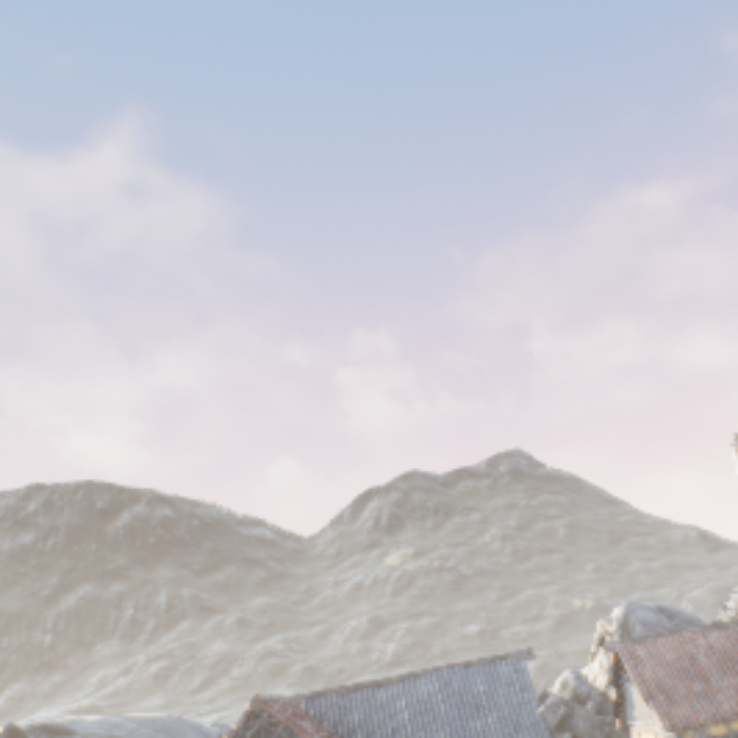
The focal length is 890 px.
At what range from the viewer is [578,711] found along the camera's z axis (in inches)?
1352

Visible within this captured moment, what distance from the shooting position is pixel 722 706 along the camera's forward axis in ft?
83.3

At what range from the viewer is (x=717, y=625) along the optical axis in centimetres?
2820

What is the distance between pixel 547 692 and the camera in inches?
1416

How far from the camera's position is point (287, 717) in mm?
19497

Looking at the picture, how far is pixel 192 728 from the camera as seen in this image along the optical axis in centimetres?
4060

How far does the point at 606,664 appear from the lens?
34851 mm

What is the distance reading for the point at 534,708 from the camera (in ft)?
83.3
